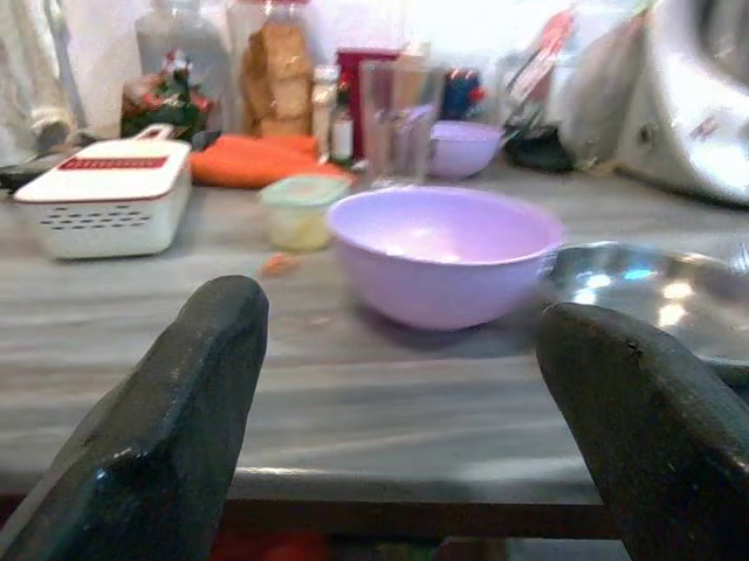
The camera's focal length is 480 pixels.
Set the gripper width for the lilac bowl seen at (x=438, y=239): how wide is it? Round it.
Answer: 11 cm
